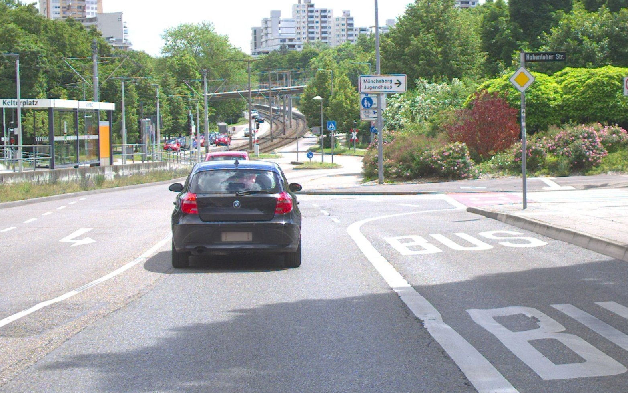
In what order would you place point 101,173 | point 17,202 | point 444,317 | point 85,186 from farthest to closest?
1. point 101,173
2. point 85,186
3. point 17,202
4. point 444,317

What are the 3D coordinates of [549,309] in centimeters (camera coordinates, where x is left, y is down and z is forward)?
(-223, 106, 1299)

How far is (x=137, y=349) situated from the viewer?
10663mm

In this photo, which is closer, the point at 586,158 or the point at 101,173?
the point at 586,158

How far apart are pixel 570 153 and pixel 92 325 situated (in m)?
35.4

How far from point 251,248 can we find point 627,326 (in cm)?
642

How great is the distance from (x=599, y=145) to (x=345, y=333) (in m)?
35.1

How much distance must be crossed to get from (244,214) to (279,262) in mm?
1954

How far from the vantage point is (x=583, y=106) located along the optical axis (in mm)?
56174

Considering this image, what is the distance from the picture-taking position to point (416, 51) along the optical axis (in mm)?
73923

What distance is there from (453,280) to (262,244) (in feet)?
8.05

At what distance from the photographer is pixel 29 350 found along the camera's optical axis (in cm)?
1063

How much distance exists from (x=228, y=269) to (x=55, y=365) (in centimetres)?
789

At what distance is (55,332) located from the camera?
11614 millimetres

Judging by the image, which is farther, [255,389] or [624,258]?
[624,258]

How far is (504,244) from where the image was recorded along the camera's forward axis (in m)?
20.6

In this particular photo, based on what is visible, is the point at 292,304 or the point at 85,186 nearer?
the point at 292,304

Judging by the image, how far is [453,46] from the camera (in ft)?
235

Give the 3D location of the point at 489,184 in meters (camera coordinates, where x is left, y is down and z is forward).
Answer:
(-5.31, -0.35, 41.50)

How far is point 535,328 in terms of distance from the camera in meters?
11.7

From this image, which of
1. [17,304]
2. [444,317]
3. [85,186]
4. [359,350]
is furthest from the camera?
[85,186]

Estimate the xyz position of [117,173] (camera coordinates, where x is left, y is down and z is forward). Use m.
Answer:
(7.12, -0.83, 49.60)

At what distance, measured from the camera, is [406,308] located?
43.8 feet
